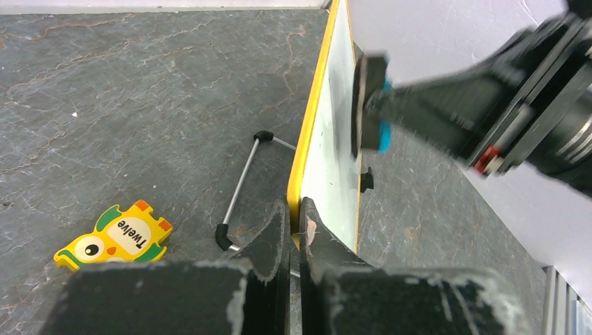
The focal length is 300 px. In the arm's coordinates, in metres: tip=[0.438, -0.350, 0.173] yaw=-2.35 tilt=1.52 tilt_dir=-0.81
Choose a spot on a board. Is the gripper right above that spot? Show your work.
Board: pixel (325, 167)
Spot straight below the gripper: (211, 284)
Offset right in the image ~ 0.028 m
Offset up in the image ~ 0.042 m
Image right, in the arm's axes = (cos(yaw), sin(yaw)) = (cos(-2.35), sin(-2.35)) = (-0.703, -0.711)
Image up, in the arm's axes = (-sin(yaw), cos(yaw)) = (0.711, -0.703)
Move = offset right * image right + offset up * image up = 0.028 * (-0.703, -0.711) + 0.042 * (0.711, -0.703) = (0.010, -0.049) m
Target = tip + move = (0.438, -0.350) + (0.010, -0.049) = (0.448, -0.399) m
Distance to move = sqrt(0.010**2 + (-0.049)**2) = 0.050 m
Lined up (within 0.02 m)? 0.050 >= 0.02, so no
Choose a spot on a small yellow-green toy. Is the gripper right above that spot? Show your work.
Small yellow-green toy: pixel (128, 235)
Spot straight below the gripper: (211, 284)
Offset right in the image ~ -0.074 m
Offset up in the image ~ 0.022 m
Image right, in the arm's axes = (cos(yaw), sin(yaw)) = (cos(-2.35), sin(-2.35)) = (-0.703, -0.711)
Image up, in the arm's axes = (-sin(yaw), cos(yaw)) = (0.711, -0.703)
Move = offset right * image right + offset up * image up = -0.074 * (-0.703, -0.711) + 0.022 * (0.711, -0.703) = (0.068, 0.037) m
Target = tip + move = (0.438, -0.350) + (0.068, 0.037) = (0.506, -0.313) m
Distance to move = sqrt(0.068**2 + 0.037**2) = 0.077 m
Lined up (within 0.02 m)? 0.077 >= 0.02, so no
